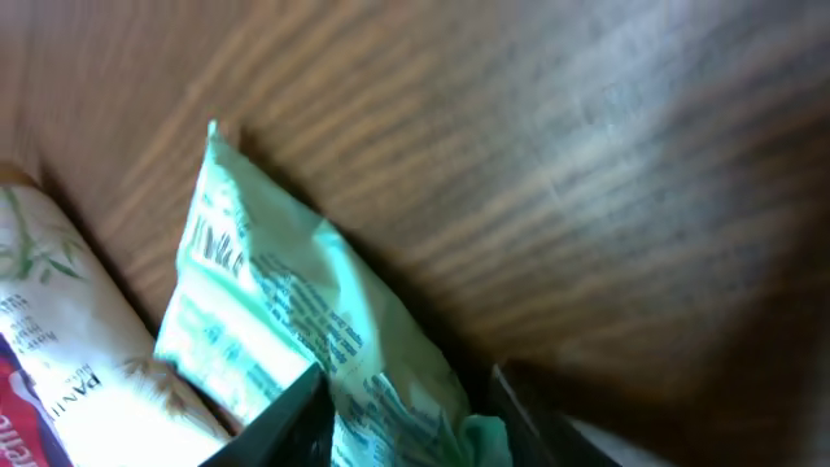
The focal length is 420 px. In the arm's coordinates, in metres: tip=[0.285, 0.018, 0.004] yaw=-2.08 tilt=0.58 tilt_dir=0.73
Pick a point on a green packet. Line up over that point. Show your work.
Green packet: pixel (283, 305)
Going straight down, the gripper lands at: (410, 386)
Gap right in the picture ≈ -0.031 m
Gap up in the picture ≈ 0.016 m
Picture right, in the arm's axes = (cos(yaw), sin(yaw)) = (cos(-2.08), sin(-2.08)) = (-0.487, -0.873)
Picture up, in the arm's axes = (-sin(yaw), cos(yaw)) = (0.873, -0.487)
Move = gap right × picture right + gap up × picture up = -0.031 × (-0.487, -0.873) + 0.016 × (0.873, -0.487) = (0.029, 0.019) m
Target = tip + move = (0.285, 0.018) + (0.029, 0.019) = (0.314, 0.037) m
Distance to move = √(0.029² + 0.019²) = 0.035 m
Lined up before moving (within 0.02 m)? 0.035 ≥ 0.02, so no
